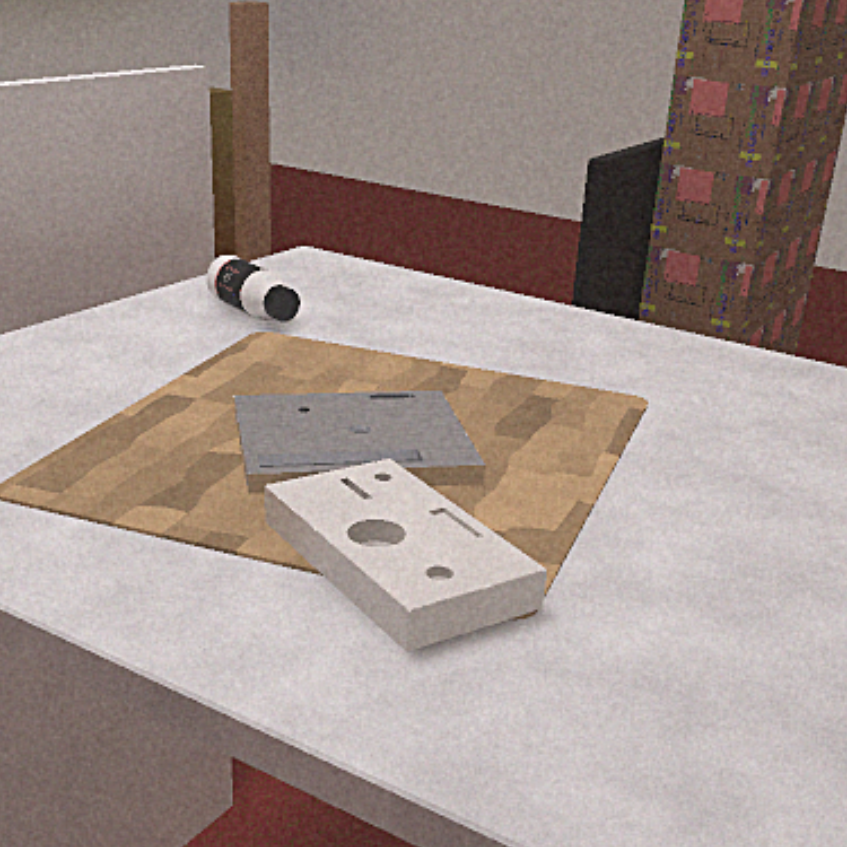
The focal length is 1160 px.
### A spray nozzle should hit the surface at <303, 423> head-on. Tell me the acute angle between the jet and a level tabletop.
90 degrees

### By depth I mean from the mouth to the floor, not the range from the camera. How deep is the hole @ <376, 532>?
1.4 centimetres

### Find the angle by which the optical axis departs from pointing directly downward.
68 degrees

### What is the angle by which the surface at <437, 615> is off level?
89 degrees

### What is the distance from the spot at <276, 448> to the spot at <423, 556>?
18.3 centimetres

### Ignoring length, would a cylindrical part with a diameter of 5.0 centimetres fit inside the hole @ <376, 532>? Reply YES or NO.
NO

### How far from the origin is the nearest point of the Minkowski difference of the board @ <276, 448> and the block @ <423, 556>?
0.8 centimetres

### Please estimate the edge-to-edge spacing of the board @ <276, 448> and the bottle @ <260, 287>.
19.6 centimetres

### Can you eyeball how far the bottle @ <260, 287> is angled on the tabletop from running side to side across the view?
50 degrees

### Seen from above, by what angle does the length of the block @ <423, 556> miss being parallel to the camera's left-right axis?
57 degrees

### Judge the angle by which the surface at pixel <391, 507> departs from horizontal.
0 degrees

